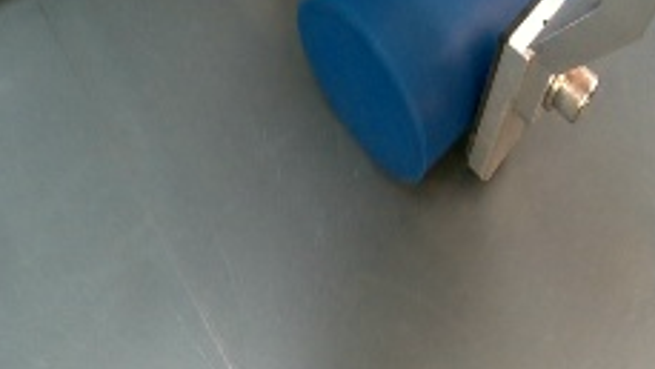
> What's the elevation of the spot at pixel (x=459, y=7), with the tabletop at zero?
around 34 mm
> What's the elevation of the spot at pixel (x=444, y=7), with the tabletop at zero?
around 35 mm
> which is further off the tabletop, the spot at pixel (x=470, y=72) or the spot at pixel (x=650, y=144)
the spot at pixel (x=470, y=72)
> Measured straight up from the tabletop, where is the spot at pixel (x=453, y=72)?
around 29 mm
